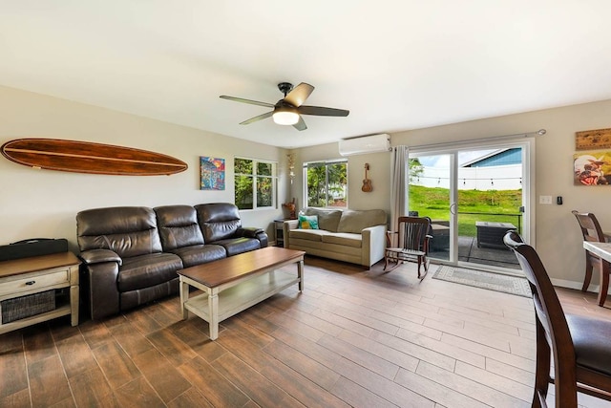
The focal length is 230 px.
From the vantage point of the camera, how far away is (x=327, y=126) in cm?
396

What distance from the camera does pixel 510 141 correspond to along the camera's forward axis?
3330 mm

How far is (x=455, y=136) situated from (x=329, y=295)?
10.5 ft

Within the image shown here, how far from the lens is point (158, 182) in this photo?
366cm

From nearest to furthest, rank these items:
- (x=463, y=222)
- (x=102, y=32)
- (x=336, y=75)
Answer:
(x=102, y=32), (x=336, y=75), (x=463, y=222)

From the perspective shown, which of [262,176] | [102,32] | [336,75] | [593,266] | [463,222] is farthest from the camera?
[262,176]

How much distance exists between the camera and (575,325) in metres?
1.11

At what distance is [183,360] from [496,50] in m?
3.44

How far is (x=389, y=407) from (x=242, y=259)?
194 centimetres

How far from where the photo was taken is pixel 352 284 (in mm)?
3145

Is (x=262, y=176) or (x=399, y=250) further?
(x=262, y=176)

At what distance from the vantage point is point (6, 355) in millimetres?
1797

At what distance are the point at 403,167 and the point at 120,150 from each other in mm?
4406

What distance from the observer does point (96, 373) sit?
5.32 feet

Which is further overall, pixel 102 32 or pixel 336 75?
pixel 336 75

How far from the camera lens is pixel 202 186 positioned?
4.19m

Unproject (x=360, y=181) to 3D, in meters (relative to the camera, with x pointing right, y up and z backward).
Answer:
(1.14, 0.48, -4.84)

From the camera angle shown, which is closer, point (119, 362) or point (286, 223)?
point (119, 362)

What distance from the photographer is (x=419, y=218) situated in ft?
11.7

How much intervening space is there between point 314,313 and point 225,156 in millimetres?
3410

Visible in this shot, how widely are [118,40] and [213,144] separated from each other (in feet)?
8.50

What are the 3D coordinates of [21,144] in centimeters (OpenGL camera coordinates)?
(-309, 64, -253)

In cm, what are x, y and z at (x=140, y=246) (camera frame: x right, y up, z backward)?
(-215, -55, -304)
